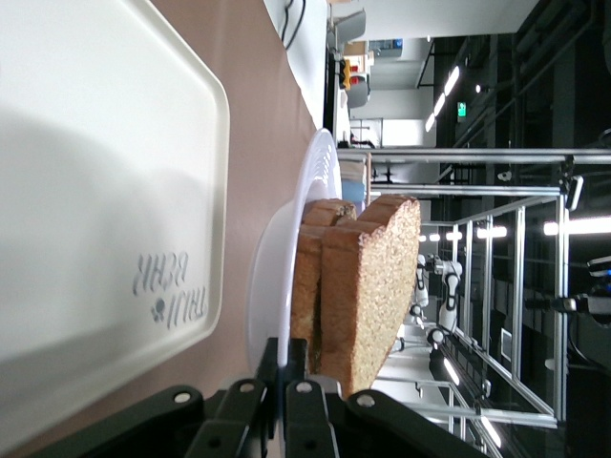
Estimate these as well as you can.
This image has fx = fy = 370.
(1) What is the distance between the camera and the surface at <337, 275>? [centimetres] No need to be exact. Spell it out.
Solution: Seventeen centimetres
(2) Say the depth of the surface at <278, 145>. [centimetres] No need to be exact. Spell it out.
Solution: Seventy centimetres
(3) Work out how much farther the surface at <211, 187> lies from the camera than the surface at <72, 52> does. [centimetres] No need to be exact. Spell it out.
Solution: Nineteen centimetres
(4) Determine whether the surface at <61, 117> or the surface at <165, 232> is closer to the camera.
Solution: The surface at <61, 117>
